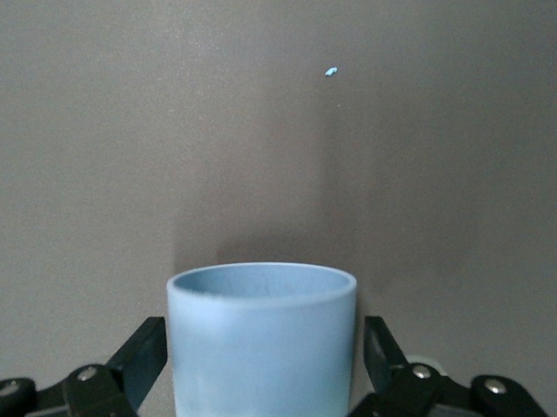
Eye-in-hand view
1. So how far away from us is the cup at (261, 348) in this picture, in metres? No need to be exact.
0.12 metres
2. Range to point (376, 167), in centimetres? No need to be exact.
19 centimetres
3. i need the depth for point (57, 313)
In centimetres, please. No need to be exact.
18 centimetres
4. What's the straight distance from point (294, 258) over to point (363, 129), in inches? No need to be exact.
3 inches
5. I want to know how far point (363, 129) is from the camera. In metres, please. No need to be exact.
0.19 metres
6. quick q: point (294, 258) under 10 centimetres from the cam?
no
